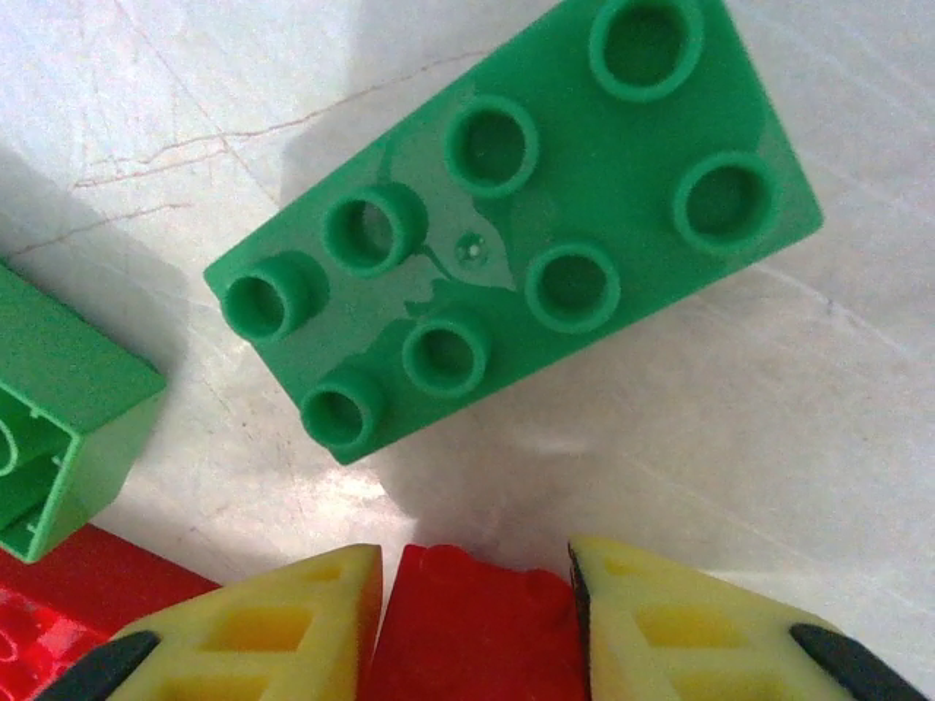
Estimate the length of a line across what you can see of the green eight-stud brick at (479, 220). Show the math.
Physical size ≈ 6.0 cm
Endpoints: (244, 338), (759, 81)
Size in pixels = √((759 − 244)² + (338 − 81)²) = 576 px
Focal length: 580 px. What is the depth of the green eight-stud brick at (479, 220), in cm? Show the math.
Depth = focal length × physical size ÷ size in pixels = 580 × 6.0 ÷ 576 = 6.0 cm
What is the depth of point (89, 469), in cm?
8.9
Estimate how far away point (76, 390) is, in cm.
8.5
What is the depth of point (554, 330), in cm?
6.3
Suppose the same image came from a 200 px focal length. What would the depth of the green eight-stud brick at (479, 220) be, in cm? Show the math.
Depth = focal length × physical size ÷ size in pixels = 200 × 6.0 ÷ 576 = 2.1 cm
